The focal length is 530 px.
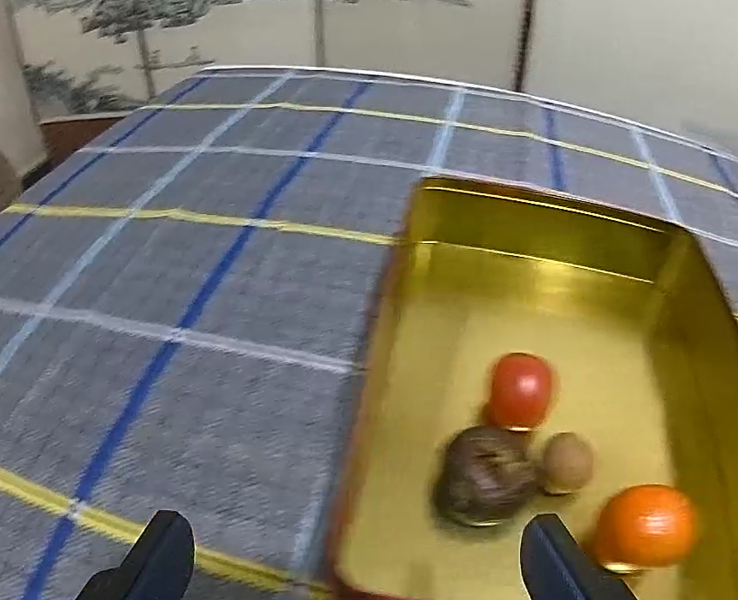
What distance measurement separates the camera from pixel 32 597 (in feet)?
0.505

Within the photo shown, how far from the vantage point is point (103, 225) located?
1.147 ft

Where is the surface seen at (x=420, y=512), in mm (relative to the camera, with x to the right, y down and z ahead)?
(21, 83, 194)

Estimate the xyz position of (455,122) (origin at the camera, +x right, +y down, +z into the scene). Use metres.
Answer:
(0.084, -0.175, 0.491)

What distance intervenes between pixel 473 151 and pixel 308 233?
0.188 meters

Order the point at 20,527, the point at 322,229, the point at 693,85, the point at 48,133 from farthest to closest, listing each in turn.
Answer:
the point at 48,133 > the point at 693,85 > the point at 322,229 > the point at 20,527

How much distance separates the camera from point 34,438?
212 millimetres

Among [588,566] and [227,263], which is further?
[227,263]

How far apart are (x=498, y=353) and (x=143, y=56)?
1.355 meters

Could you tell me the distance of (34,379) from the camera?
240 mm

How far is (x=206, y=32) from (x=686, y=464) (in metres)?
1.314

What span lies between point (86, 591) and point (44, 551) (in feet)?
0.471

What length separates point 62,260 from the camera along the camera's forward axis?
0.320 m

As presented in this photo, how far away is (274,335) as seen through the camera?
267 millimetres

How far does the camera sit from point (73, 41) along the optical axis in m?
1.206

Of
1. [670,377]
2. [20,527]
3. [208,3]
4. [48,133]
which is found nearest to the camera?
[20,527]

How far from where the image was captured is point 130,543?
0.178m

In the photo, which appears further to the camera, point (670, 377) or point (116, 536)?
point (670, 377)

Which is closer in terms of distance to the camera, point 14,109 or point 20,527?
point 20,527

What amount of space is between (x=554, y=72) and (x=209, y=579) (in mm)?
928

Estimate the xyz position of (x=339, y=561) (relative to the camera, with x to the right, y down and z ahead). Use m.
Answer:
(-0.008, 0.071, 0.132)

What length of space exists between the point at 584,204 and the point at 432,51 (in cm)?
78.7

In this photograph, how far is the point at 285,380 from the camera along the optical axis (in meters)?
0.245
